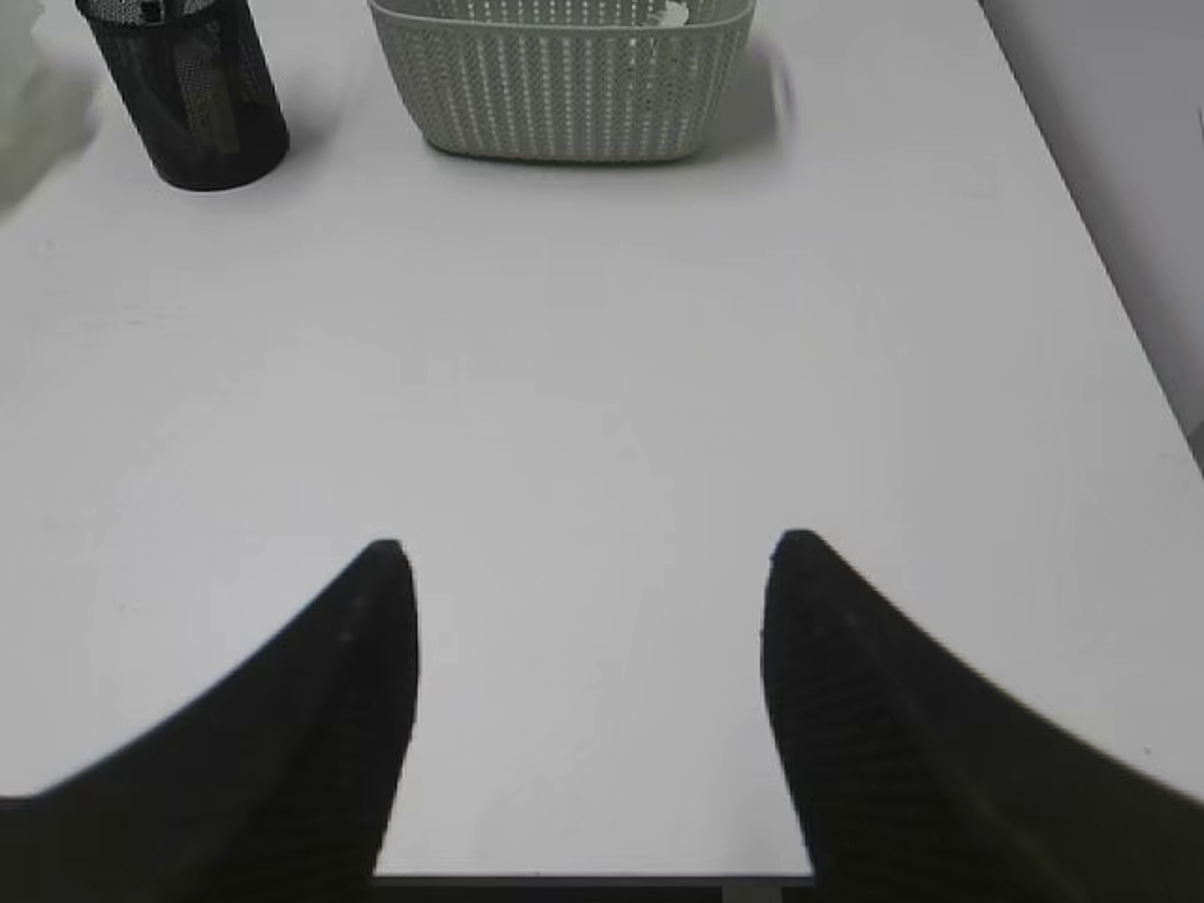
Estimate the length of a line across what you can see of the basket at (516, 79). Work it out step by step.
Real size ≈ 17.2 cm
Edge pixels: (396, 81), (728, 81)
Apparent size = 728 - 396 = 332 px
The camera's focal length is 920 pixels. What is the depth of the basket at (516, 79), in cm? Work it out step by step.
Depth = focal length * real size / apparent size = 920 * 17.2 / 332 = 47.7 cm
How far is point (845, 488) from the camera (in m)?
0.384
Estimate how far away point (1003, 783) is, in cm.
6.8
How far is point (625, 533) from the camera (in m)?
0.372
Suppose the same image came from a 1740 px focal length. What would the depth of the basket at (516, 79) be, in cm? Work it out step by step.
Depth = focal length * real size / apparent size = 1740 * 17.2 / 332 = 90.1 cm
